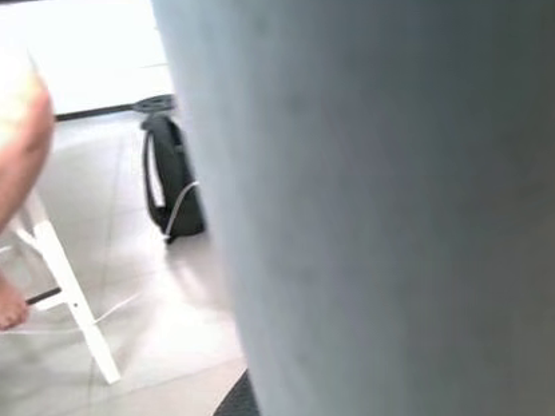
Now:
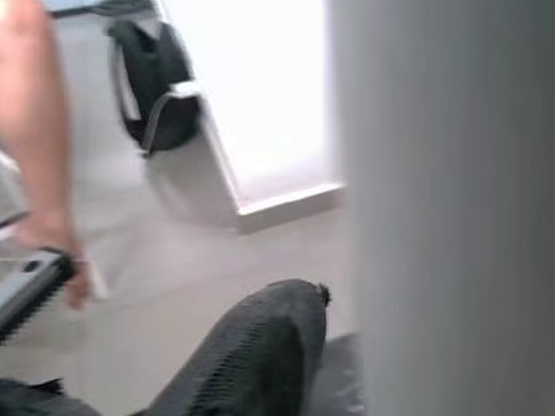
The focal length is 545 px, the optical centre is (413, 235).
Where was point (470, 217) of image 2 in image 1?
out of view
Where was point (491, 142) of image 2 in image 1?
out of view
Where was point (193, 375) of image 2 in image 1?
on the gripper
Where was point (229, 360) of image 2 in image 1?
on the gripper
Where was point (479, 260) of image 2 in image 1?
out of view
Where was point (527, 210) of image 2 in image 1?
out of view
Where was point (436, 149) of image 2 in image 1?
out of view
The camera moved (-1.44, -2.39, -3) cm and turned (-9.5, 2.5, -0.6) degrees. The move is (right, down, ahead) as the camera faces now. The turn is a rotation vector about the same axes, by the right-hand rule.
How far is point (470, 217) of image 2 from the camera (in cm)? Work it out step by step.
Match in image 1: out of view, so can't triangulate
Depth by eye ≈ 4.8 cm
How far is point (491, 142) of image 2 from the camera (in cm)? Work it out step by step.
Match in image 1: out of view, so can't triangulate
Depth by eye ≈ 4.5 cm
